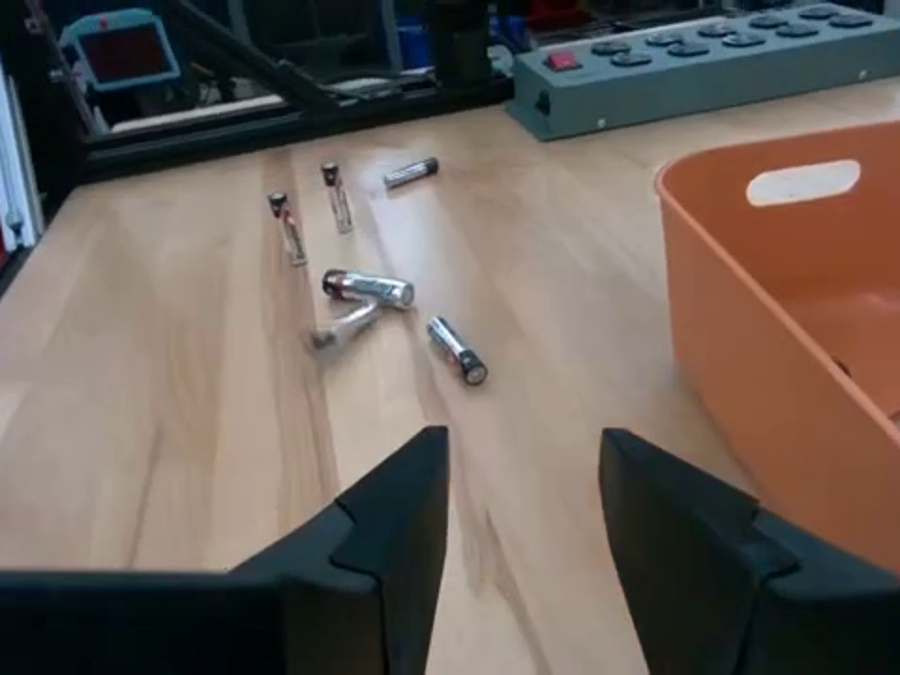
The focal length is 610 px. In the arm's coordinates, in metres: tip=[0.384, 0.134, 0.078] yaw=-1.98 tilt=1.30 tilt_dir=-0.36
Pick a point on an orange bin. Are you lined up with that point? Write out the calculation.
Orange bin: pixel (859, 282)
Where the gripper would land if lowered straight down: (567, 672)
Gap right in the picture ≈ 0.146 m
Gap up in the picture ≈ 0.148 m
Picture right, in the arm's axes = (cos(yaw), sin(yaw)) = (cos(-1.98), sin(-1.98)) = (-0.398, -0.917)
Picture up, in the arm's axes = (-sin(yaw), cos(yaw)) = (0.917, -0.398)
Move = gap right × picture right + gap up × picture up = 0.146 × (-0.398, -0.917) + 0.148 × (0.917, -0.398) = (0.078, -0.193) m
Goal = tip + move = (0.384, 0.134) + (0.078, -0.193) = (0.462, -0.059) m
Length of the move = √(0.078² + (-0.193)²) = 0.208 m
Lined up (within 0.02 m)? 0.208 ≥ 0.02, so no
